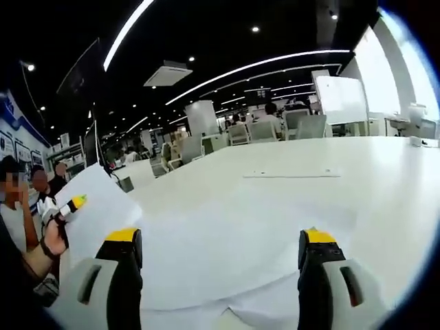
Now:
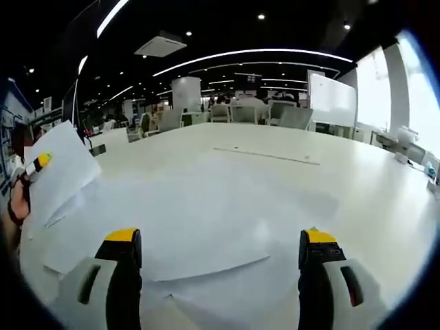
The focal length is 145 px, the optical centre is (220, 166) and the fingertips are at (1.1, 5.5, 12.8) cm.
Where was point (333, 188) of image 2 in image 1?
[355, 199]
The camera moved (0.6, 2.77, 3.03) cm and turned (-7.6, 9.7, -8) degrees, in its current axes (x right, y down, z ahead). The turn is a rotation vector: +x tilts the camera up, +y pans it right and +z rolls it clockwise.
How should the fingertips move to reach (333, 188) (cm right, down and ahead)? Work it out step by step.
In image 1: (355, 199)
Lens distortion: too large to triangulate
Estimated depth ≈ 19.7 cm
Right of the camera ≈ 20.0 cm
Down from the camera ≈ 3.8 cm
Offset = (right, down, depth) − fingertips = (20.0, 3.8, 19.7) − (1.1, 5.5, 12.8) = (18.9, -1.7, 6.9) cm
If I closed now, would that point be between the fingertips? no
